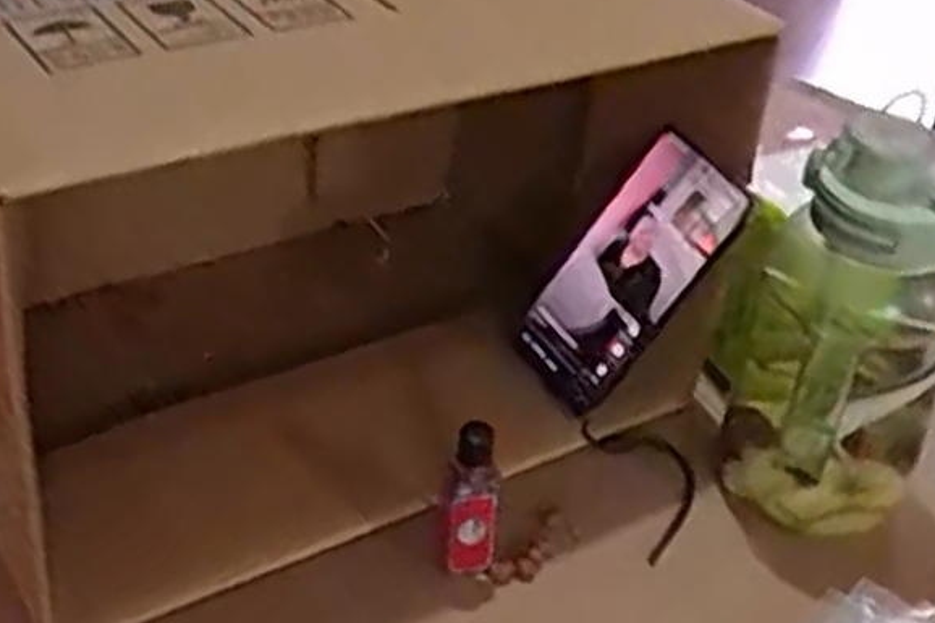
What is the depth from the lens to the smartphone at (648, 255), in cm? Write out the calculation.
Opposite edges: (715, 166), (545, 386)
Actual size parallel to the image plane ≈ 15.7 cm
Size in the image = √((715 − 545)² + (386 − 166)²) = 278 px
Focal length ≈ 1270 px
Distance from the camera = focal length × actual size / size in the image = 1270 × 15.7 / 278 = 71.7 cm
